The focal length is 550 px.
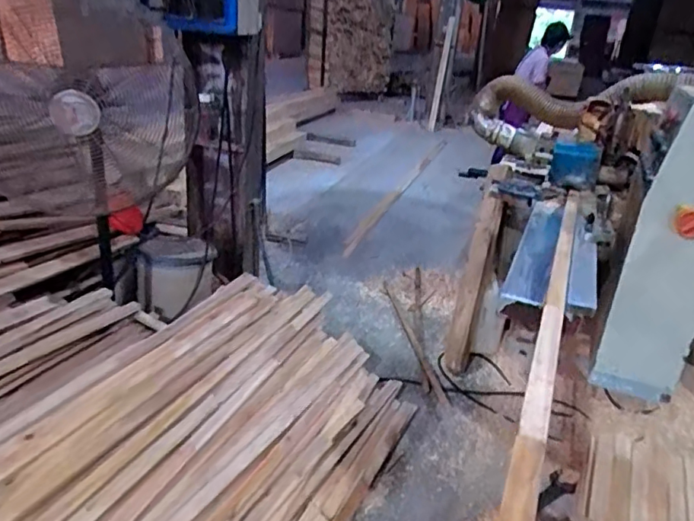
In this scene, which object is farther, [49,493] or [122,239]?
[122,239]

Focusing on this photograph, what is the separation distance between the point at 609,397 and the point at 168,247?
202.8cm

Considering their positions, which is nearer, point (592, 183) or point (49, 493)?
point (49, 493)

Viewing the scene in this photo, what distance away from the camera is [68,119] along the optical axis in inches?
69.44

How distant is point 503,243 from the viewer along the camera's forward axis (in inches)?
101.01

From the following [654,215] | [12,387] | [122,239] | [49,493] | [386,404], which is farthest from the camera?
[122,239]

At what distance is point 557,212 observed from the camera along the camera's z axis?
1.933 metres

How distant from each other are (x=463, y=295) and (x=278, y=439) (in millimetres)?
1162

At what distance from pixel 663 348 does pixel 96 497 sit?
156.5 cm

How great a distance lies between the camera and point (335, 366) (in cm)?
208.4

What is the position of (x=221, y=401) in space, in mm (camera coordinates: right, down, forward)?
(-391, 438, 1697)

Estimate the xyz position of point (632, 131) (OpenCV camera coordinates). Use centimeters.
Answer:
(112.0, -50.5, 214.2)

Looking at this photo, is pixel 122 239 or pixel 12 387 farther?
pixel 122 239

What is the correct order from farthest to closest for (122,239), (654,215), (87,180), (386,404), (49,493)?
(87,180)
(122,239)
(386,404)
(654,215)
(49,493)

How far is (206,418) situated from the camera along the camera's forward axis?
1623 mm

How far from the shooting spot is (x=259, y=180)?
258.7cm

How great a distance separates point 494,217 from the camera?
249.9 centimetres

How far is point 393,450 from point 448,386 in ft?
1.791

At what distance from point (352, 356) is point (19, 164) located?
174.0 cm

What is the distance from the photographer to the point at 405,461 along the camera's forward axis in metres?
1.933

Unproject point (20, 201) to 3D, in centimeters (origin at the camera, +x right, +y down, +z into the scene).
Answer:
(-131.3, -23.7, 220.7)

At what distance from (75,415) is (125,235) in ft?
3.590

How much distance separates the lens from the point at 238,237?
2.472 m
